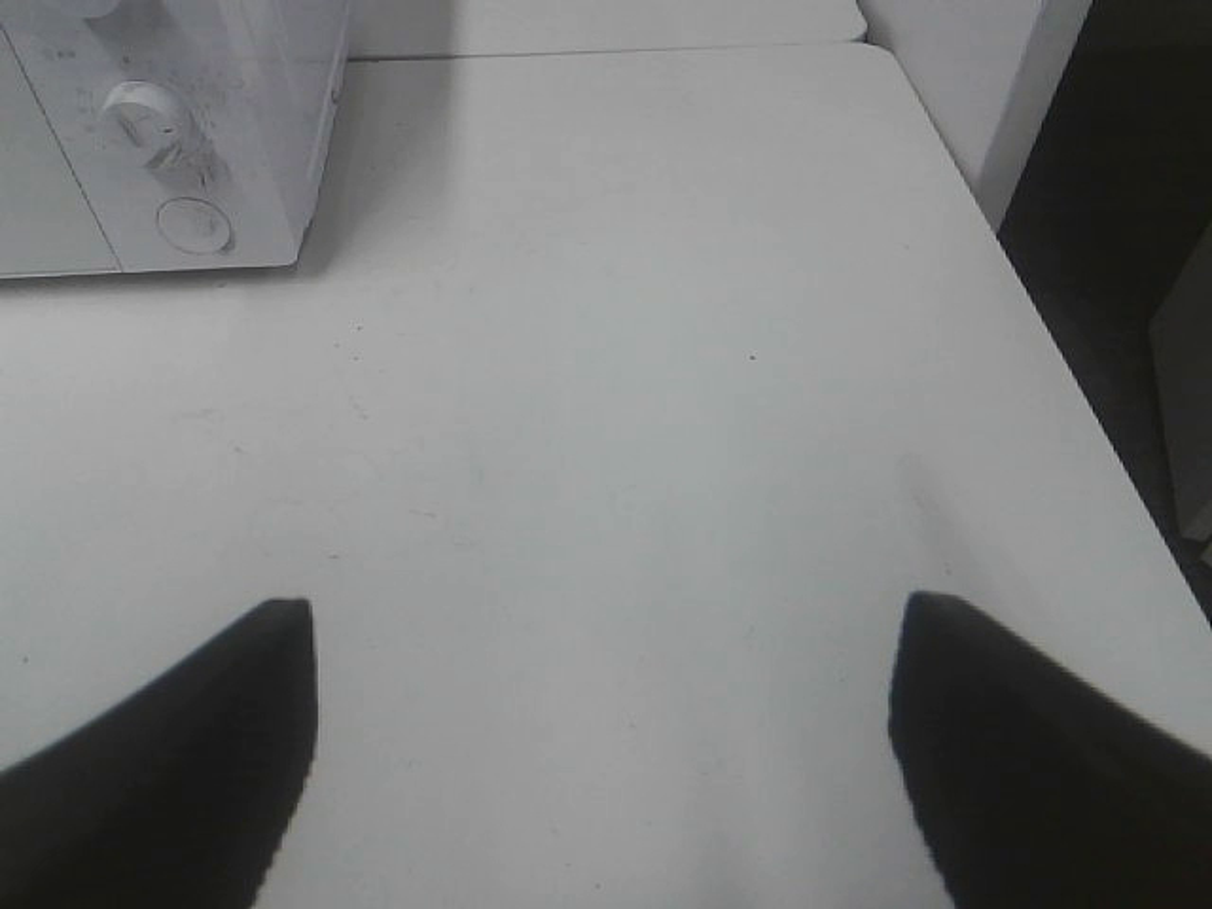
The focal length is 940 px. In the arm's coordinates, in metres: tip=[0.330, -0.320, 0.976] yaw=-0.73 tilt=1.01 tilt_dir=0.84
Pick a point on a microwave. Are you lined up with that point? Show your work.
Microwave: at (173, 133)
Going straight down, the gripper lands: below the image
Error right in the image ≈ -0.189 m
Error up in the image ≈ 0.318 m
Image right, in the arm's axes = (cos(yaw), sin(yaw)) = (cos(-0.73), sin(-0.73)) = (0.745, -0.667)
Image up, in the arm's axes = (-sin(yaw), cos(yaw)) = (0.667, 0.745)
Move = error right * image right + error up * image up = -0.189 * (0.745, -0.667) + 0.318 * (0.667, 0.745) = (0.071, 0.363) m
Target = tip + move = (0.330, -0.320) + (0.071, 0.363) = (0.401, 0.043) m
Length of the move = sqrt(0.071^2 + 0.363^2) = 0.370 m
Lined up (within 0.02 m)? 0.370 >= 0.02, so no
